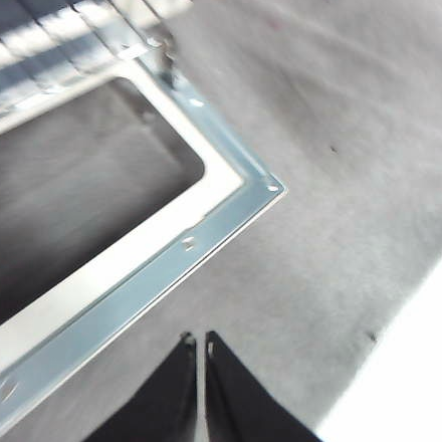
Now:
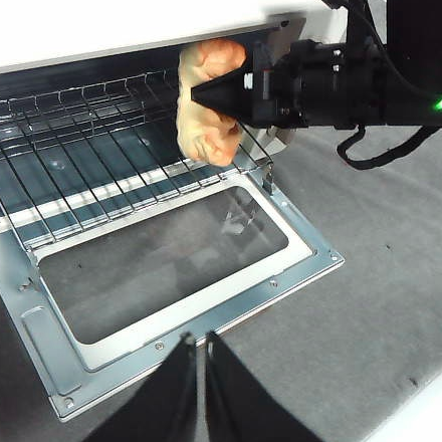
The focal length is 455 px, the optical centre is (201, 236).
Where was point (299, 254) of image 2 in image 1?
[223, 188]
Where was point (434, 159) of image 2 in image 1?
[382, 14]
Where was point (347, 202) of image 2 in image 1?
[279, 87]
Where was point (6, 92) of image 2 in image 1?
out of view
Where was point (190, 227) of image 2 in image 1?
[51, 152]
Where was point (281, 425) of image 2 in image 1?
on the gripper
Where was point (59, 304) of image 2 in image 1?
out of view
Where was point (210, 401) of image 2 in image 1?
on the gripper
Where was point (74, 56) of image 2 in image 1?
out of view
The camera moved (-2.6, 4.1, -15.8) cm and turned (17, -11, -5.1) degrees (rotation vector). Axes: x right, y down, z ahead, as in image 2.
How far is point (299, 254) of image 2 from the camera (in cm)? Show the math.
Match in image 1: (223, 188)
Lens distortion: small
With the camera's turn undone = (223, 188) rotated by (-17, 11, 5.1) degrees = (312, 331)
Parallax in y = 331 − 254 = 77 px
Pixels from centre = 331 − 236 = 95 px
Depth = (focal length × move down − pixels from centre × move ahead) ÷ parallax = (455 × 4.1 − 95 × (-15.8)) ÷ 77 = (1865.5 − (-1501)) ÷ 77 = 3366.5 ÷ 77 = 43.7 cm
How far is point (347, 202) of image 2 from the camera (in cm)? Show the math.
Match in image 1: (279, 87)
Lens distortion: small
With the camera's turn undone = (279, 87) rotated by (-17, 11, 5.1) degrees = (375, 235)
Parallax in y = 235 − 202 = 33 px
Pixels from centre = 235 − 236 = -1 px
Depth = (focal length × move down − pixels from centre × move ahead) ÷ parallax = (455 × 4.1 − (-1) × (-15.8)) ÷ 33 = (1865.5 − 15.8) ÷ 33 = 1849.7 ÷ 33 = 56.1 cm
